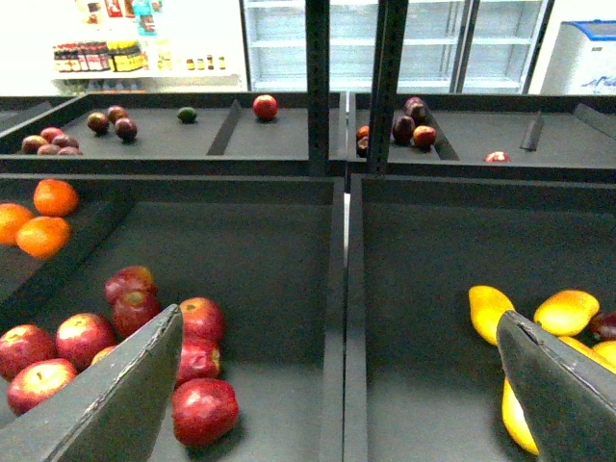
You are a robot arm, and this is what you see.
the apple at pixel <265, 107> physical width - 0.10 meters.
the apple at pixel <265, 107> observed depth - 1.49 meters.
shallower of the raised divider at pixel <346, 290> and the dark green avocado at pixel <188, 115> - The raised divider.
